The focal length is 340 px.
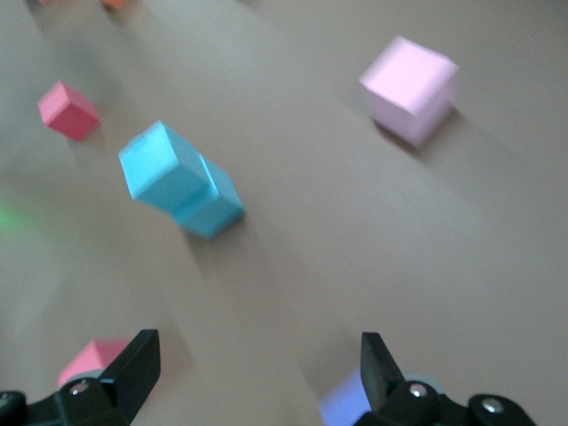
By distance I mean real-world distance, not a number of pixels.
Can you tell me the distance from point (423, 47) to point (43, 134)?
2.299 ft

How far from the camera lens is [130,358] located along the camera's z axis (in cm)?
12.3

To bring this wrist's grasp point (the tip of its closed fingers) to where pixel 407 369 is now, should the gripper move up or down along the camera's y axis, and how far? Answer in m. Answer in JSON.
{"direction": "down", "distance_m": 0.079}

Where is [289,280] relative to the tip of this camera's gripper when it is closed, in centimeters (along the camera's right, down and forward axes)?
(1.5, 1.2, 21.0)

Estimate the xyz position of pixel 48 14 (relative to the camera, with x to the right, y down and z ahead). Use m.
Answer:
(-0.576, -0.484, 0.825)

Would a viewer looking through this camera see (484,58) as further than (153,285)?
No

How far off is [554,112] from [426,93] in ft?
0.40

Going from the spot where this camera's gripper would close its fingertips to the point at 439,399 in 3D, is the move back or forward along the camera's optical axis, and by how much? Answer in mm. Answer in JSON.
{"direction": "back", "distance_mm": 63}

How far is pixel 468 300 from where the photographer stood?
0.989 feet

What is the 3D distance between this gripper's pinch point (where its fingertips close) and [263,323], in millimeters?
216

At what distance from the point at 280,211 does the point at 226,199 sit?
2.54 inches

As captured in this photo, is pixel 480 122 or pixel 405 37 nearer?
pixel 480 122

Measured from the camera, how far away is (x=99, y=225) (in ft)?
1.73

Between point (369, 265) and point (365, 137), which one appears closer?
point (369, 265)

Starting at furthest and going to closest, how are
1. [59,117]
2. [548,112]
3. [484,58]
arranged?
[59,117]
[484,58]
[548,112]

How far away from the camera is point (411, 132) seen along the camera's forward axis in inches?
13.69

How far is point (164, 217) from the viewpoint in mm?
478

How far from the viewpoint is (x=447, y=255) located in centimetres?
31.9

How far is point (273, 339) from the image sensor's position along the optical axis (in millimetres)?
361

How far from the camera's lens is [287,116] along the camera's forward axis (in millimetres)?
445

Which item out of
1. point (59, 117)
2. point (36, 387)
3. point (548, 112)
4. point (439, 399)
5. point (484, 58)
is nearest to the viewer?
point (439, 399)

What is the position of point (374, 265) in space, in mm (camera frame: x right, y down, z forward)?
(88, 51, 342)

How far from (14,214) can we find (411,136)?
69.4cm

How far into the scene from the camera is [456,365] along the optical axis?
0.29 m

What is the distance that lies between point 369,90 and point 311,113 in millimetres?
102

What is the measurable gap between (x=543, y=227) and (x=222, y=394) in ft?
1.15

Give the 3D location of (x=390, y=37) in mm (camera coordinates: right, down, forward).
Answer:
(127, -216, 417)
